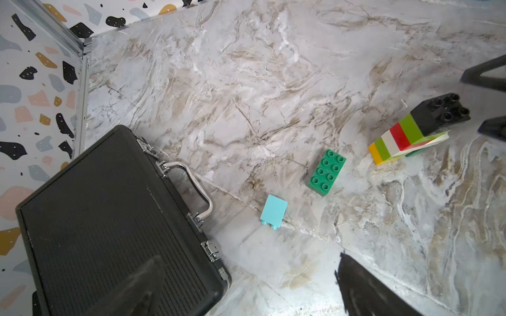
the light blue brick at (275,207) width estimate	3.2 centimetres.
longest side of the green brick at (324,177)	6.7 centimetres.
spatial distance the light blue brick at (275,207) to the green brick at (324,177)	8.8 centimetres.
